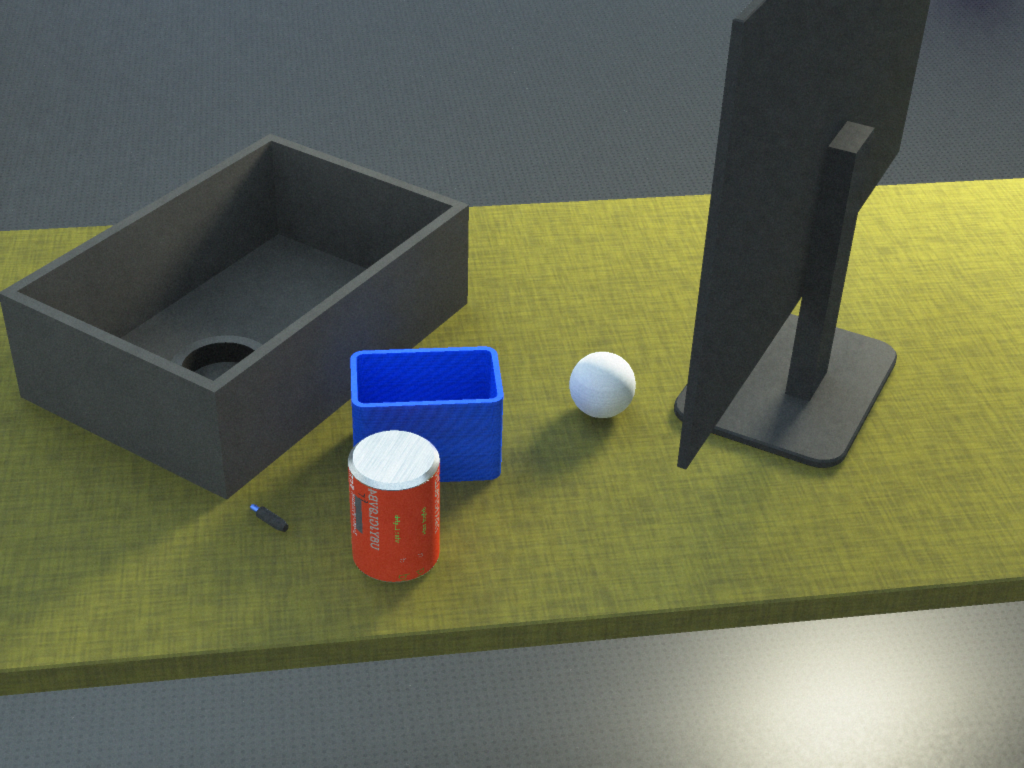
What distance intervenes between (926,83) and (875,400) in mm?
2215

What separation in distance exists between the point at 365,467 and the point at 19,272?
24.00 inches

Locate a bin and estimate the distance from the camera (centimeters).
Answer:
(439,422), 131.2 centimeters

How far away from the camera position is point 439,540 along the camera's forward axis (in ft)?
4.151

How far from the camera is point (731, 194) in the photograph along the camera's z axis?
1.063 metres

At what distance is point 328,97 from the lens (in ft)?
10.908

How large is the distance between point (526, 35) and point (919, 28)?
218.7cm

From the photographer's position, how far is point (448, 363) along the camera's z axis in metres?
1.371

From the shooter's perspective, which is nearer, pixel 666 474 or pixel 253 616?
pixel 253 616

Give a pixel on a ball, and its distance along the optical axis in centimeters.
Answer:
(602, 385), 139.3 centimeters

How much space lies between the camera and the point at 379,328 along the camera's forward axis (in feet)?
4.748

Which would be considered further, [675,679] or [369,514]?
[675,679]

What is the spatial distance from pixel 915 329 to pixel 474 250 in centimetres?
48.4

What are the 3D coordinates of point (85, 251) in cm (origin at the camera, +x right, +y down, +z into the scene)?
(-40.6, -12.6, 142.4)

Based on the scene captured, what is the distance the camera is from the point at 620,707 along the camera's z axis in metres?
1.953

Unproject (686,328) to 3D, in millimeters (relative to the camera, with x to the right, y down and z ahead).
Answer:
(182, -58, 1559)

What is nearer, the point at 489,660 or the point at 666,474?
the point at 666,474

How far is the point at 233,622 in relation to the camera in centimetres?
120.9

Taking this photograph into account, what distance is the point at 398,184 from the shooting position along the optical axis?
1.541m
